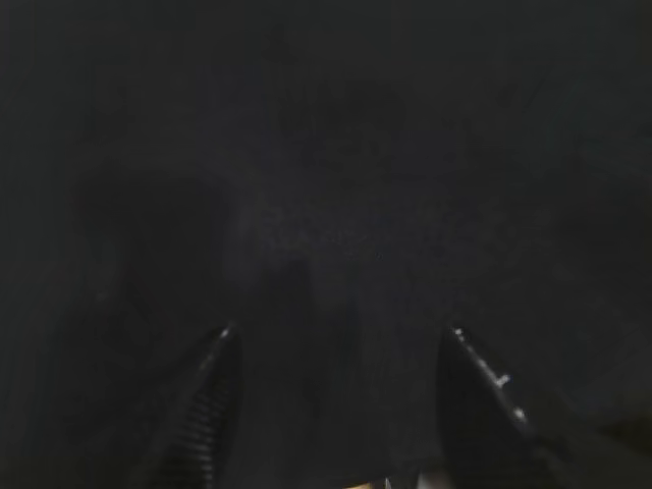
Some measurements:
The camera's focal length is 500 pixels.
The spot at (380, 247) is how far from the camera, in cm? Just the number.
27.4
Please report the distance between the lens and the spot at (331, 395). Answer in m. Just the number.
0.254
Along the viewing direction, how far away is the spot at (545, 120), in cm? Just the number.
29.1
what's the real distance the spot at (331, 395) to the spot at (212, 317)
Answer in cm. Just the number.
7.4
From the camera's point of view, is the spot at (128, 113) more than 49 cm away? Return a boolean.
False
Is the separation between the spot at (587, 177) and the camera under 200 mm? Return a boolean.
False
